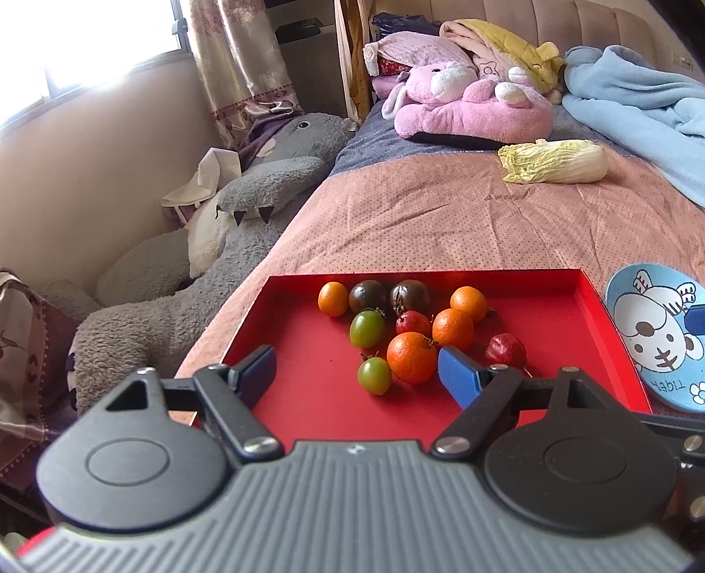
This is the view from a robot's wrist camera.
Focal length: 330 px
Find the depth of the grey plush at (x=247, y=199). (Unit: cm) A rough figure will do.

Roughly 83 centimetres.

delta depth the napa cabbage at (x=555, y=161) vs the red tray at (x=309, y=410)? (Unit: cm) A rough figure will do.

Roughly 22 centimetres.

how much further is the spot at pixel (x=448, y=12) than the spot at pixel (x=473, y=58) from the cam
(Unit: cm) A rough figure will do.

Roughly 28 centimetres.

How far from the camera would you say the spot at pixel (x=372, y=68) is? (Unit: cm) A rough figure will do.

Roughly 113 centimetres.

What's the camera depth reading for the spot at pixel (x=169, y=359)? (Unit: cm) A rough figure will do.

Roughly 61 centimetres.

